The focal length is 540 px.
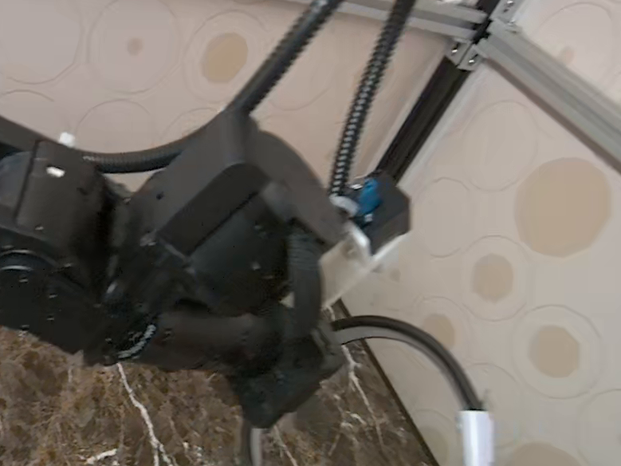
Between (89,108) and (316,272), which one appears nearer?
(316,272)

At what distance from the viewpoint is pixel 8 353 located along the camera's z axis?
0.589 meters

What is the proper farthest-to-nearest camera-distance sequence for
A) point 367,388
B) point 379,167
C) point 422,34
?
point 379,167 → point 367,388 → point 422,34

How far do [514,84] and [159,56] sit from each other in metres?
0.443

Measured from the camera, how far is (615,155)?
2.162 ft

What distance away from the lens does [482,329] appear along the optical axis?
80.2 centimetres

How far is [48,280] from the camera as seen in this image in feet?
0.526

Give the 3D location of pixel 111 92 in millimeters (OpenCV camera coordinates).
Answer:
(-231, -154, 607)

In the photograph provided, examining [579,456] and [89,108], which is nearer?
[89,108]

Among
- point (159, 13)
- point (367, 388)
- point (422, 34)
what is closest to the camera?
point (159, 13)

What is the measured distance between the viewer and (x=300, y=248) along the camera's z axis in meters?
0.198

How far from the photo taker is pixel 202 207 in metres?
0.179

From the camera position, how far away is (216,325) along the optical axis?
0.205m

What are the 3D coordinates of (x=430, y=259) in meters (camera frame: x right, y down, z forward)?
(0.162, 0.042, 0.872)

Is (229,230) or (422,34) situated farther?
(422,34)

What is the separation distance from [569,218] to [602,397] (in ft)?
0.625

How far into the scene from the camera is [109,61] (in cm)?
58.4

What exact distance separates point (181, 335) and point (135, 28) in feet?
1.554

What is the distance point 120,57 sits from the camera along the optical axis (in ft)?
1.924

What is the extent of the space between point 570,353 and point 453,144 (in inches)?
11.68

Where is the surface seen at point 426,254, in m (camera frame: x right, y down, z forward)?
(0.158, 0.035, 0.878)

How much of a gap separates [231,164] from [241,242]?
0.027 metres

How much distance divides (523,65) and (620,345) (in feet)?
1.028
